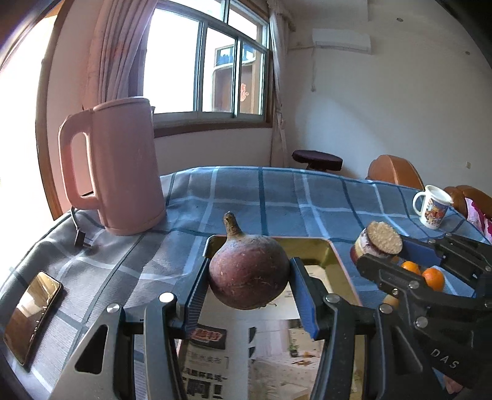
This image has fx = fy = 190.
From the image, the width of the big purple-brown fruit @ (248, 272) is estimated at 1.7 in.
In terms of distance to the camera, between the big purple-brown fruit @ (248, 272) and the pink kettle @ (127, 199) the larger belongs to the pink kettle.
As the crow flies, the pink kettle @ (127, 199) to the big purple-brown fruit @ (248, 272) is 10.7 in.
